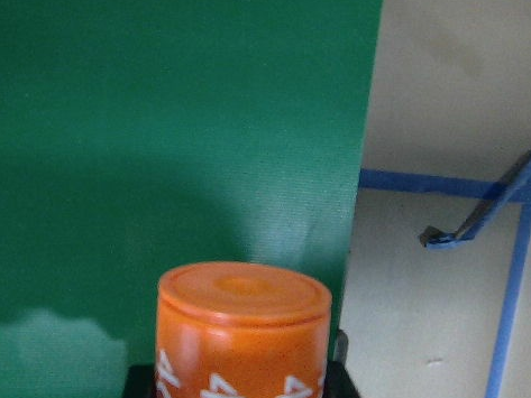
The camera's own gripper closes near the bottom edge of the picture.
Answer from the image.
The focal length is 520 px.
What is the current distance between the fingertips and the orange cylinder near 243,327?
4.5 cm, roughly.
